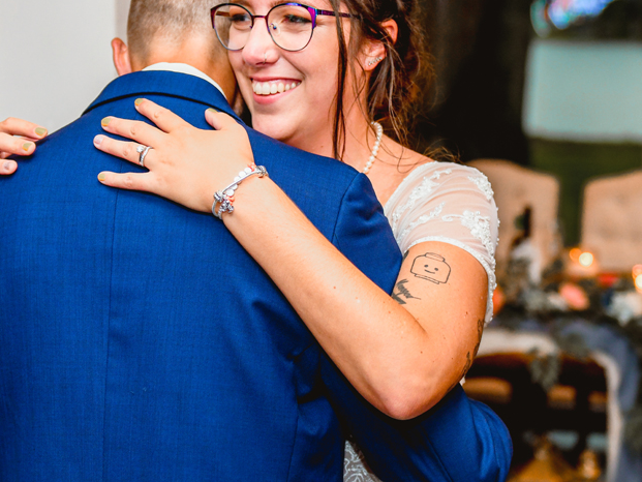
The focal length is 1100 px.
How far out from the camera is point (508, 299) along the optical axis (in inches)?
147

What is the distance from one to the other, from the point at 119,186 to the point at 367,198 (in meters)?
0.27

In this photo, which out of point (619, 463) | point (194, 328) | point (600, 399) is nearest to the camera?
point (194, 328)

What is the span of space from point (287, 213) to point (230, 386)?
0.19 meters

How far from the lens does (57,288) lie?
44.6 inches

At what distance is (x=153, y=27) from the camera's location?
1.32 meters

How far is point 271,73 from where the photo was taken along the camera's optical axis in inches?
55.6

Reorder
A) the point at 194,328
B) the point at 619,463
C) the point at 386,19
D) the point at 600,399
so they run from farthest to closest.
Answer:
the point at 600,399 → the point at 619,463 → the point at 386,19 → the point at 194,328

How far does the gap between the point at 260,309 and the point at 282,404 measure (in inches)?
4.1

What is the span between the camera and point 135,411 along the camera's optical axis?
1121 millimetres

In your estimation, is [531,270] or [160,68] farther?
[531,270]

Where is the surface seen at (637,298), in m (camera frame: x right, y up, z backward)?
(1.03, -0.19, -3.62)

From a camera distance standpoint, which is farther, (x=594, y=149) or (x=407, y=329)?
(x=594, y=149)

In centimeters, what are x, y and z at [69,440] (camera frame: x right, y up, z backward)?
(-26, -21, -113)

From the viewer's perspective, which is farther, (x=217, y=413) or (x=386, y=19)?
(x=386, y=19)

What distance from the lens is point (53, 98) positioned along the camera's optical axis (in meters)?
1.80

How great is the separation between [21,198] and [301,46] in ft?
1.40

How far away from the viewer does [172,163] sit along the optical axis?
112 cm

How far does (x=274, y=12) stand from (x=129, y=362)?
0.50 m

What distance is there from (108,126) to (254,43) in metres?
0.27

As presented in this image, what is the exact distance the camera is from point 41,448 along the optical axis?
115cm

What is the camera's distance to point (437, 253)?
135cm

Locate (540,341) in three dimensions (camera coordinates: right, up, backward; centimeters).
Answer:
(72, -33, -363)
